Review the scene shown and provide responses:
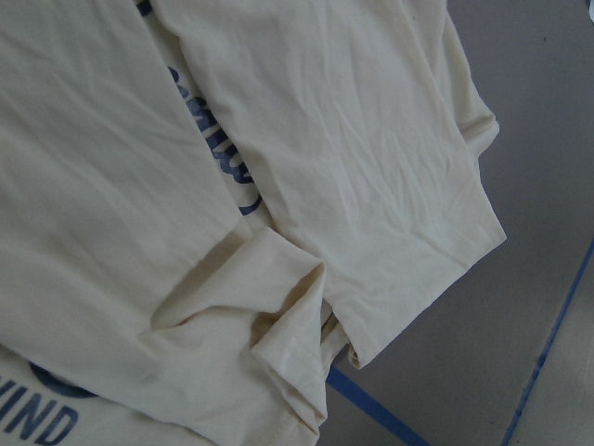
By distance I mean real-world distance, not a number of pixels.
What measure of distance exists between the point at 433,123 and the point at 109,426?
0.24m

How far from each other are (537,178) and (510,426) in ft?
0.71

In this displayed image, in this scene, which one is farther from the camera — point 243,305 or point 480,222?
point 480,222

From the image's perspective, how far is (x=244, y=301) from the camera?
19.7 cm

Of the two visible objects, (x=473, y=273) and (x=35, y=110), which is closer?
(x=35, y=110)

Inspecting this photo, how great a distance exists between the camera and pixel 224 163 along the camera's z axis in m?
0.20

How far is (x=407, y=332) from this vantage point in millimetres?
287

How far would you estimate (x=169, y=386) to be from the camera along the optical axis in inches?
7.07

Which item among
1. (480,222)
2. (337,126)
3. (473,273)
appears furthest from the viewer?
(473,273)

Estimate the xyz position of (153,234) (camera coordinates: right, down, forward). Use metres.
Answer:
(-0.060, 0.004, 0.181)

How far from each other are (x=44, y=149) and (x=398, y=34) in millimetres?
202

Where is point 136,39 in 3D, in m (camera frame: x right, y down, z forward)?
(-0.064, -0.074, 0.173)

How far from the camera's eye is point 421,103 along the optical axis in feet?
0.86

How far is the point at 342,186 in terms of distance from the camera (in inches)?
9.22

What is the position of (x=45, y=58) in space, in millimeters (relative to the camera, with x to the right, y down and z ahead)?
(-91, -60, 155)

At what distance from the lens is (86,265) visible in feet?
0.55

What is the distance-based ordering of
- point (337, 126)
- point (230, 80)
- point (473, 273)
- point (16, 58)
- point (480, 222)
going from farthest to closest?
point (473, 273) → point (480, 222) → point (337, 126) → point (230, 80) → point (16, 58)

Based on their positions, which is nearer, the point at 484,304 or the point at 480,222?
the point at 480,222

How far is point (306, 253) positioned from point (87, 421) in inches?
4.65

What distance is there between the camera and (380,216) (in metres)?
0.25

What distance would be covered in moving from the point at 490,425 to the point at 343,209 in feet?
0.83

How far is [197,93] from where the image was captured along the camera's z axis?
190mm

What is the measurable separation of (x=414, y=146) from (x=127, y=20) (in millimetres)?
170
